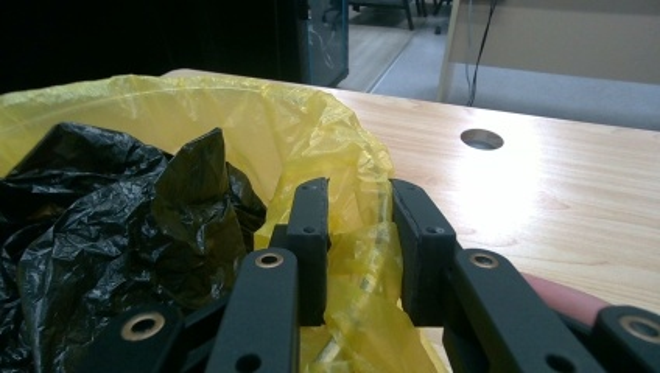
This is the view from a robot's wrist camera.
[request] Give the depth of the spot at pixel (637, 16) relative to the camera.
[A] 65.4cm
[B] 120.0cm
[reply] [B]
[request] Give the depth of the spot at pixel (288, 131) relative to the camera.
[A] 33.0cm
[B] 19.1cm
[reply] [B]
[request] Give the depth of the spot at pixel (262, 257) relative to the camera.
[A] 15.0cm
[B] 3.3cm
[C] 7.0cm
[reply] [C]
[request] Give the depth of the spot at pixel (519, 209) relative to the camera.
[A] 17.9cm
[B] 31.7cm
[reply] [B]
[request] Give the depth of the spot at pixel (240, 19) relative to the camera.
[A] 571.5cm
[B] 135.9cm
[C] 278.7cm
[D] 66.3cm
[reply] [B]
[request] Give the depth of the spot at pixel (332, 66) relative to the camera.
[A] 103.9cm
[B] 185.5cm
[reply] [B]
